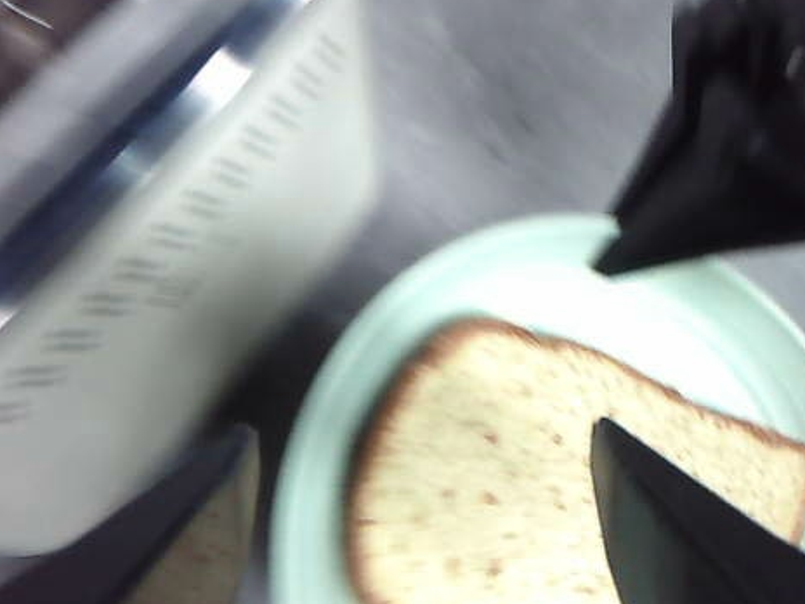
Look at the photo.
Which of the toaster seen at <120, 235> or the bread seen at <502, 530> would come nearer the other if slid leftward in the camera's view?
(A) the bread (B) the toaster
-> A
If the picture were rotated 90 degrees to the left, would the toaster seen at <120, 235> sit above or below the bread seen at <502, 530>?
(A) below (B) above
-> A
If you guide a person facing the camera toward the plate seen at <762, 339> by clock directions, with 12 straight ahead, is it closer to 9 o'clock or 3 o'clock?
(A) 9 o'clock (B) 3 o'clock
-> A
With the camera turning rightward, would whatever is at the centre of the current view leave the shot earlier or later than the plate seen at <762, 339>?
(A) earlier (B) later
-> A
